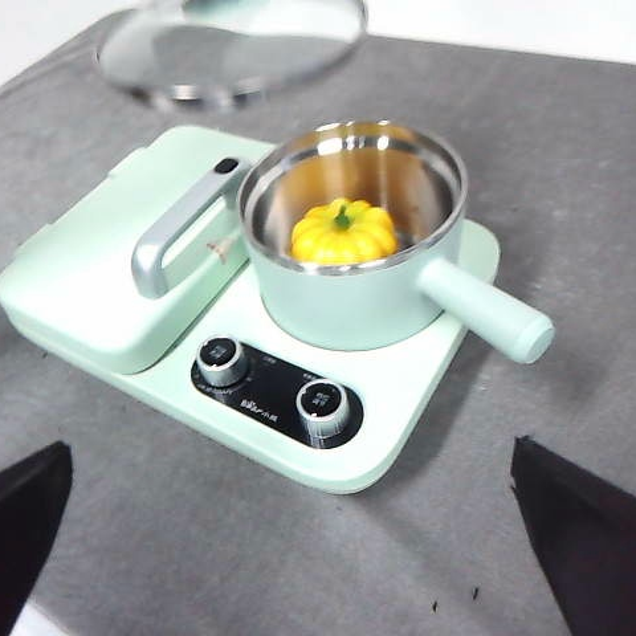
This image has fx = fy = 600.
Q1. Can you estimate how wide the knob seen at [223, 365] actually is? (in meters) Answer in a sentence.
A1. Width-wise, the knob seen at [223, 365] comes in at 0.033 m.

Q2. What's the depth of the yellow pumpkin seen at [341, 232] in this frame? (in meters) Answer in a sentence.
A2. Relative to the camera, the yellow pumpkin seen at [341, 232] sits at a depth of 0.434 m.

